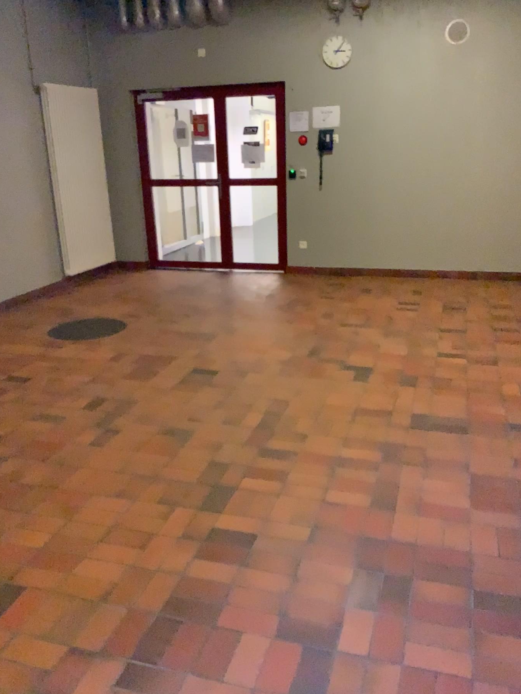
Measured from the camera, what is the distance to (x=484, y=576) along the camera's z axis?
7.32 ft

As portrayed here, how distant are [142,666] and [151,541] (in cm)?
62

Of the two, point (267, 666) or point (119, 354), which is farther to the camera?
point (119, 354)

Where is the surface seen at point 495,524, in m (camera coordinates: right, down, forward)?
(0.96, 0.72, 2.53)

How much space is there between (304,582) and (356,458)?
38.3 inches

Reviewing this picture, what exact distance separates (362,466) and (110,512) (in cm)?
120

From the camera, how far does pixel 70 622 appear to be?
2.06m

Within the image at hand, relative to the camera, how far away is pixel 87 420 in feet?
11.8

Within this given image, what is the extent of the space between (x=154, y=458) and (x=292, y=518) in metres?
0.87

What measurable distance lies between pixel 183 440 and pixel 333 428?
0.83 m

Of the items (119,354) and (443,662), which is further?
(119,354)

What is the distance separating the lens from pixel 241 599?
2.15 m

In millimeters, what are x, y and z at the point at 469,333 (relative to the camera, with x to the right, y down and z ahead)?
(1654, -105, 4907)

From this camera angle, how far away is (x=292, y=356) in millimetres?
4548

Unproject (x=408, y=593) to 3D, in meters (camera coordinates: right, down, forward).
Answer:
(0.51, 0.86, 2.16)

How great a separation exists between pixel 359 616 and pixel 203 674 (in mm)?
546

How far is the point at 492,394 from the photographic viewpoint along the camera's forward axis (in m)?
3.80

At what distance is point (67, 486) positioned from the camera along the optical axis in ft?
9.50

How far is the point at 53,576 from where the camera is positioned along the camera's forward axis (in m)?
2.29

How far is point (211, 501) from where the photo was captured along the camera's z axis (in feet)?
9.04
